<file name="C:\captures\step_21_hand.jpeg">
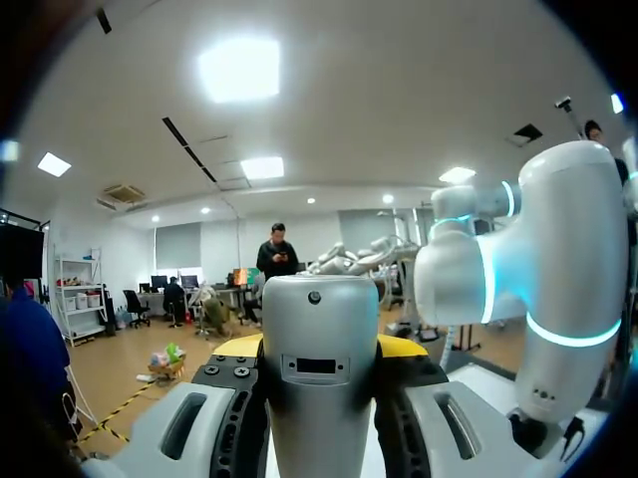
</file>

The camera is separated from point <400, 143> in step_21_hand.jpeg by two hundred fifty-five centimetres.
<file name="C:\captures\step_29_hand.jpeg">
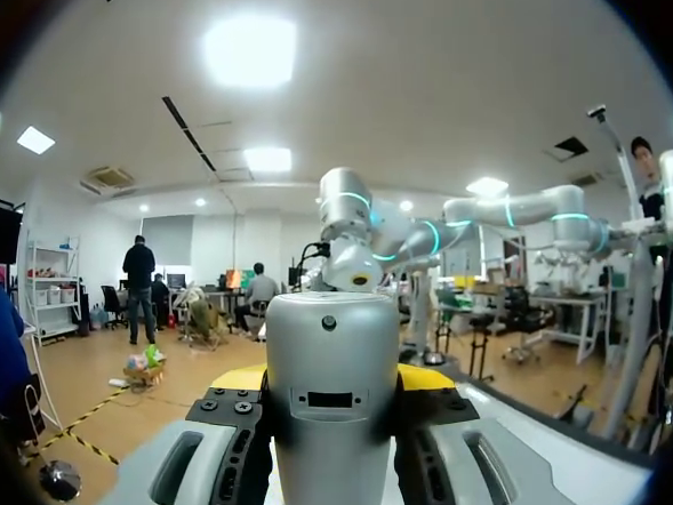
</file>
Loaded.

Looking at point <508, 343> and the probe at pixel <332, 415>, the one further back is point <508, 343>.
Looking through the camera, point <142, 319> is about three hundred ninety-one centimetres away.
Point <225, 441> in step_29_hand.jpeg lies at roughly five centimetres from the camera.
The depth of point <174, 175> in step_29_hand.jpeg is three hundred three centimetres.
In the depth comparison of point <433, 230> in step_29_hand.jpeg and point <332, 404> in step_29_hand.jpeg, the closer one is point <332, 404> in step_29_hand.jpeg.
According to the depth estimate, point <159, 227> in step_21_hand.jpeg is four hundred thirty centimetres from the camera.
